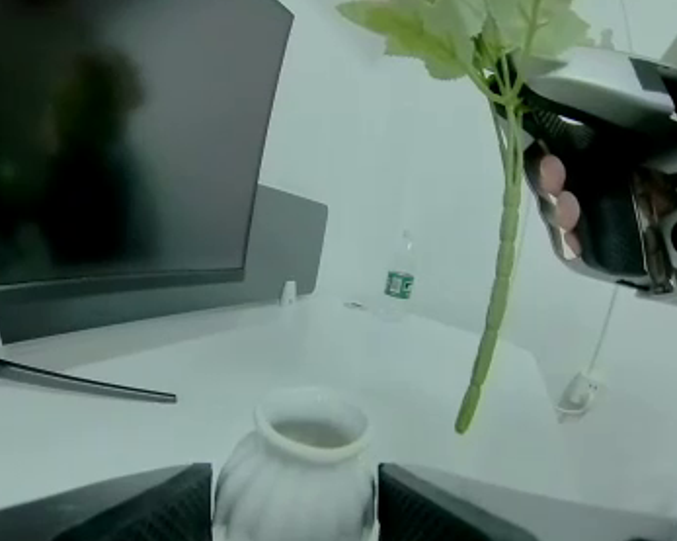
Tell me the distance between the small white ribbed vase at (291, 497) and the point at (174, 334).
Best guess: 0.390 meters.
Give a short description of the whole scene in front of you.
A white ribbed vase sits between your dark gripper jaws over a white table, with a large dark screen on the left and a clear bottle with a green label farther back. At the upper right, a hand in a black and silver device is next to a green leafy stem that hangs over the table. The wall behind is white, and a white cable with a plug is visible on the right.
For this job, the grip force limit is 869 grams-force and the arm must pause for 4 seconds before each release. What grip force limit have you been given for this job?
869 grams-force
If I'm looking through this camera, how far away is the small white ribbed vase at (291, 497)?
Around 0.060 meters.
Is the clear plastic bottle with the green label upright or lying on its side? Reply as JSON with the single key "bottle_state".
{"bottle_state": "upright"}
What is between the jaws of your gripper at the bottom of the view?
A white ribbed vase
